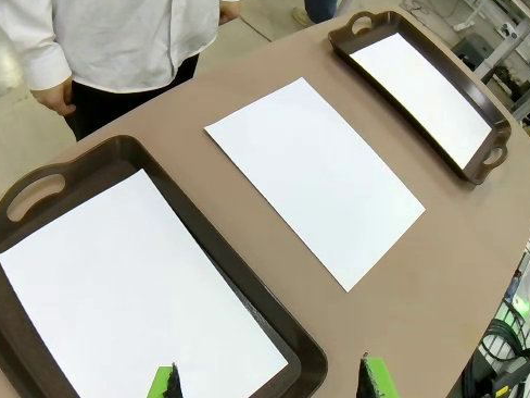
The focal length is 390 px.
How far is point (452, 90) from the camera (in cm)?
71.3
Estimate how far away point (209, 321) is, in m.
0.437
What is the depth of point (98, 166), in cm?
46.0
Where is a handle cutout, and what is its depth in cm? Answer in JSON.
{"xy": [50, 185], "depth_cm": 43.9}
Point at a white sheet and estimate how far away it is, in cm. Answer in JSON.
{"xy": [393, 60], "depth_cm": 69.0}
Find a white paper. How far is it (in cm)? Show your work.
Pixel: (316, 171)
Edge pixels: (256, 101), (386, 250)
Span in pixels = √((386 − 256)² + (250 − 101)²) = 198 px
True span ≈ 29.3 cm
Depth = focal length × true span / span in pixels = 390 × 29.3 / 198 = 57.7 cm
